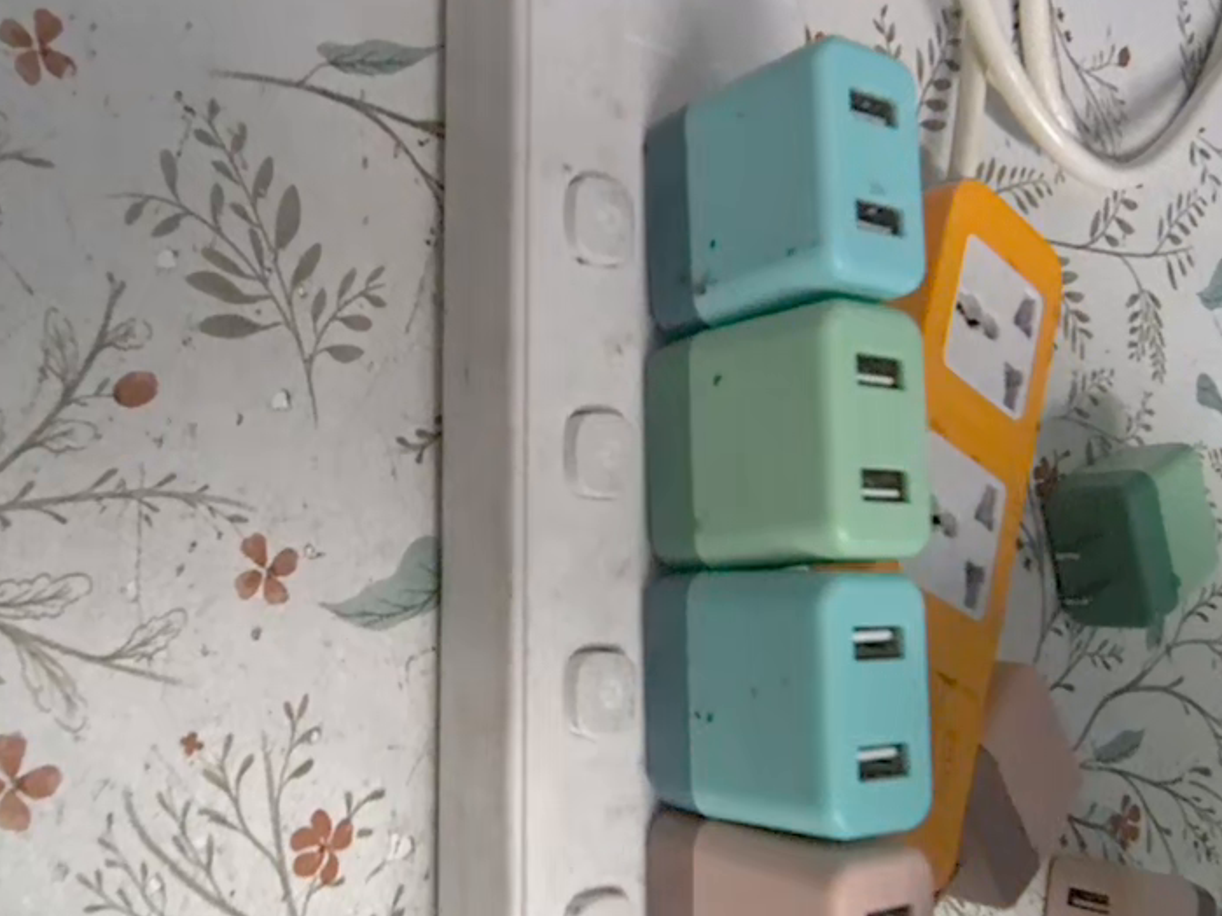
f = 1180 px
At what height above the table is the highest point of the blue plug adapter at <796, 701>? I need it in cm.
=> 7.6 cm
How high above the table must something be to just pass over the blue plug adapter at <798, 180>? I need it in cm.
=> 7.6 cm
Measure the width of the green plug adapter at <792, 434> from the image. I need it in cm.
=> 4.9 cm
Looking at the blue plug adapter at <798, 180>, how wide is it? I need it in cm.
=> 4.9 cm
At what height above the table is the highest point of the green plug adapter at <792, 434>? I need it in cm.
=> 7.5 cm
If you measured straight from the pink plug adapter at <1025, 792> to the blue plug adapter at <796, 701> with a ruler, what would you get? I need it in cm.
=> 14.2 cm
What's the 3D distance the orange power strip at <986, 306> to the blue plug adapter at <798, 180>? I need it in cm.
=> 12.0 cm
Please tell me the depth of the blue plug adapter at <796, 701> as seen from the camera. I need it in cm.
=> 19.1 cm
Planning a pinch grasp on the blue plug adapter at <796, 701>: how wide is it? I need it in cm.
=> 4.9 cm
